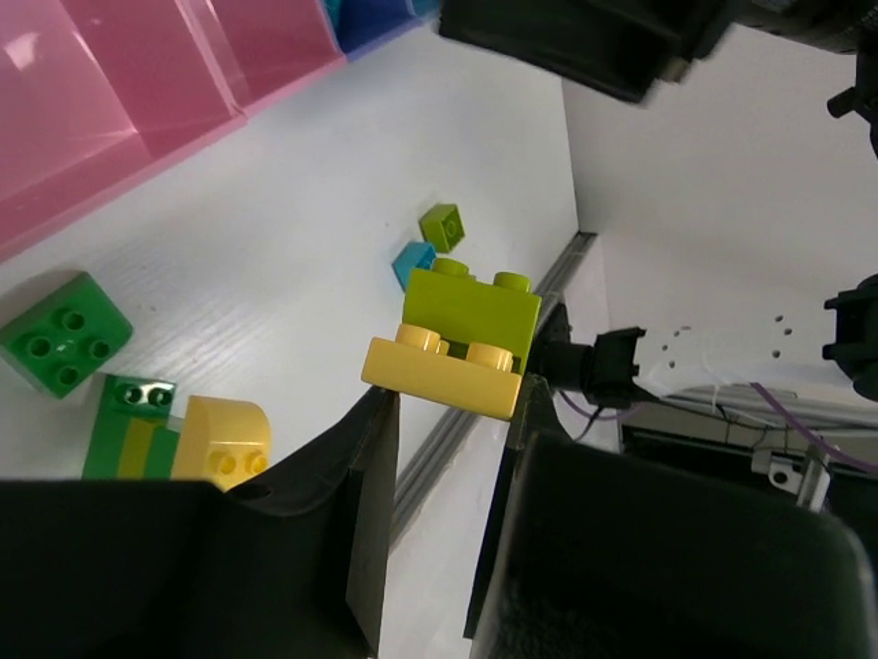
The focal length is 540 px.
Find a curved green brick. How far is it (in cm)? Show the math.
Position in the image: (65, 337)
Edge pixels: (20, 373), (109, 299)
Apparent size = √((109 − 20)² + (373 − 299)²) = 116 px
Actual size ≈ 4.5 cm
Distance = focal length × actual size / apparent size = 540 × 4.5 / 116 = 20.9 cm
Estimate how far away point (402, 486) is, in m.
0.470
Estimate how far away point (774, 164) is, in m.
0.697
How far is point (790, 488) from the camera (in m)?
0.942
